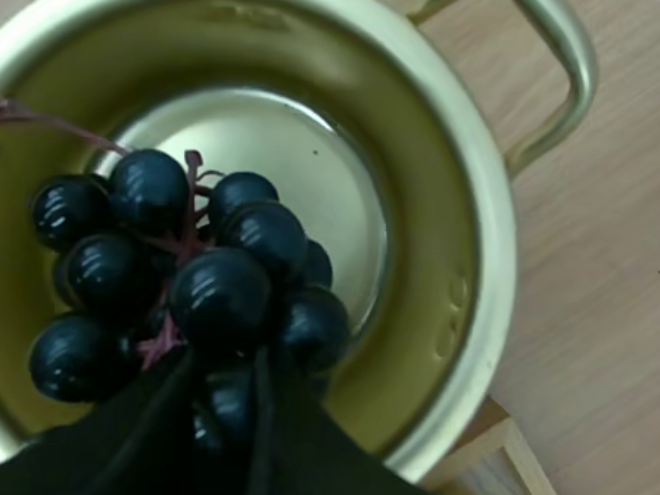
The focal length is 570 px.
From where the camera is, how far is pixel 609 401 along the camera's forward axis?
241 millimetres

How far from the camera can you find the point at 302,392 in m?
0.097

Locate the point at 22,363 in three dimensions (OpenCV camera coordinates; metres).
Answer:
(-0.093, 0.035, 0.169)

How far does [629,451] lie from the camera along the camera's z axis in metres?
0.243

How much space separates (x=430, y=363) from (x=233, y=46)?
11.7 cm

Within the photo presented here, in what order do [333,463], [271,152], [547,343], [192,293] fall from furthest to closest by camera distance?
[547,343], [271,152], [192,293], [333,463]

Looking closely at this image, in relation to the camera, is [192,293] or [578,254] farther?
[578,254]

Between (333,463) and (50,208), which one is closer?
(333,463)

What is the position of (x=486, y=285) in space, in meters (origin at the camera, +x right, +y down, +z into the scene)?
(0.042, 0.010, 0.158)

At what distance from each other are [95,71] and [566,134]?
13.7 cm

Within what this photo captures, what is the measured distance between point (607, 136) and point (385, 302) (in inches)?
4.49

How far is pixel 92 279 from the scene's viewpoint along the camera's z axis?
0.405 ft

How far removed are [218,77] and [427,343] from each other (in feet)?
0.388

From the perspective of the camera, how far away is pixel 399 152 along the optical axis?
19.0 centimetres

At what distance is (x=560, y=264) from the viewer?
0.235 meters

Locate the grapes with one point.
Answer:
[174, 268]

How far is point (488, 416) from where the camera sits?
21.7 cm

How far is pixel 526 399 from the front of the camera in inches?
9.34
